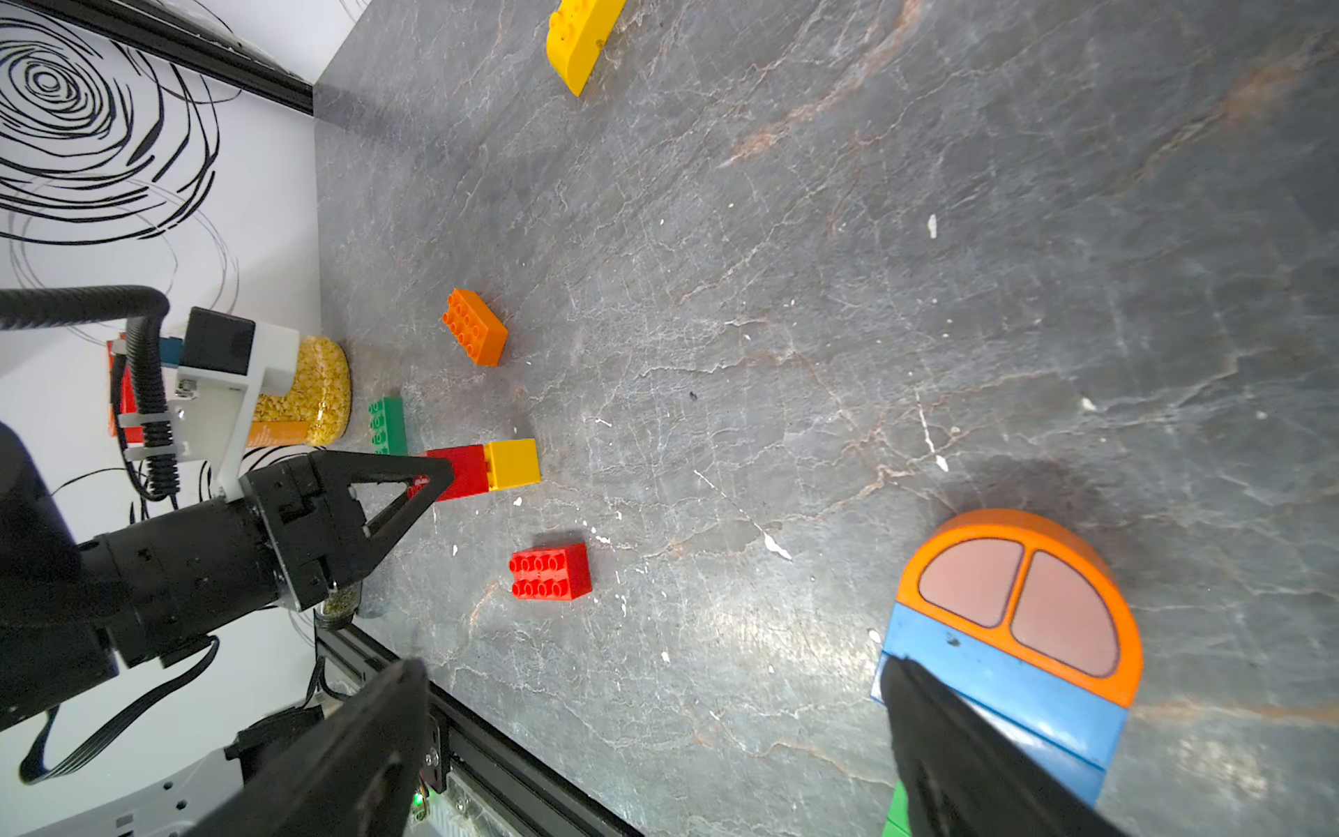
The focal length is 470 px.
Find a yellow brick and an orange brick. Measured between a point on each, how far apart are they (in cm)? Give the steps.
Yellow brick: at (513, 457), depth ≈ 34.2 cm
Orange brick: at (476, 326), depth ≈ 36.8 cm
Offset in the image plane ≈ 10.1 cm
Depth offset = 36.8 - 34.2 = 2.6 cm
Distance = √(offset in the image plane² + depth offset²) = √(10.1² + 2.6²) = 10.4 cm
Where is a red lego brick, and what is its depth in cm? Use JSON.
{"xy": [551, 573], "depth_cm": 32.2}
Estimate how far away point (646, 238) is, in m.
0.28
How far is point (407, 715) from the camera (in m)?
0.09
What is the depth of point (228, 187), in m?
0.65
